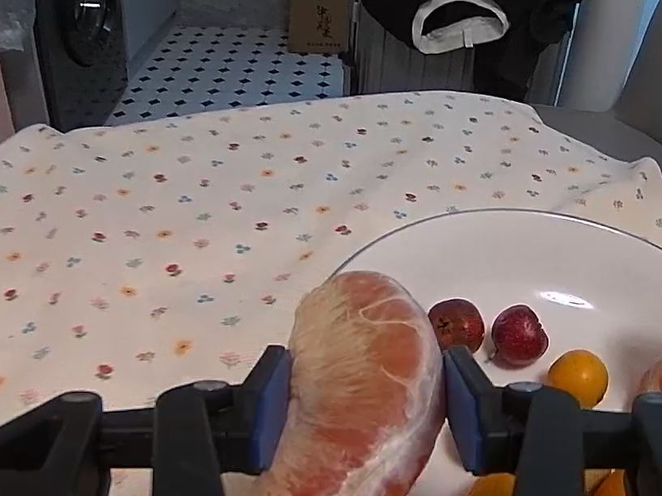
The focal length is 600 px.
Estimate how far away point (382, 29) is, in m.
1.106
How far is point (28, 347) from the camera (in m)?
0.231
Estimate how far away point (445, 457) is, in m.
0.208
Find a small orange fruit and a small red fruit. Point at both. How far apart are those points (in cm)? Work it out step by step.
Small orange fruit: at (579, 372), depth: about 22.0 cm
Small red fruit: at (521, 339), depth: about 23.5 cm
Gap across the image: about 2.3 cm
Depth gap = 23.5 - 22.0 = 1.5 cm
Straight-line distance = sqrt(gap across the image^2 + depth gap^2) = sqrt(2.3^2 + 1.5^2) = 2.7 cm
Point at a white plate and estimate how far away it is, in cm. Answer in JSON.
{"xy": [607, 292], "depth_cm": 26.8}
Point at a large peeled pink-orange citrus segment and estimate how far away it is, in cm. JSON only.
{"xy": [364, 416], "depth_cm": 11.7}
